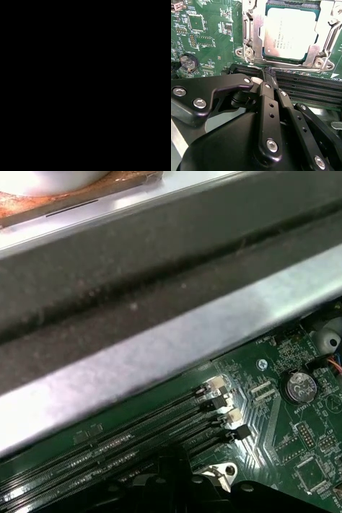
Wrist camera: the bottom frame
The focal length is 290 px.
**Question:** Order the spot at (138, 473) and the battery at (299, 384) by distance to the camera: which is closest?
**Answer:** The spot at (138, 473), it seems.

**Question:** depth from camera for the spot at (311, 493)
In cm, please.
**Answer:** Maybe 17.5 centimetres.

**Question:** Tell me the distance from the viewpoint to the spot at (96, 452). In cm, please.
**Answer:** Roughly 16.1 centimetres.

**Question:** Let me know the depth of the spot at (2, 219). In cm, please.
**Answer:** I'd estimate 20.8 centimetres.

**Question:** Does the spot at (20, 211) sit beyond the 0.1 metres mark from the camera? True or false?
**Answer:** true

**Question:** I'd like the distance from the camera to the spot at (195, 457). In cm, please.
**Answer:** Looks like 17.0 centimetres.

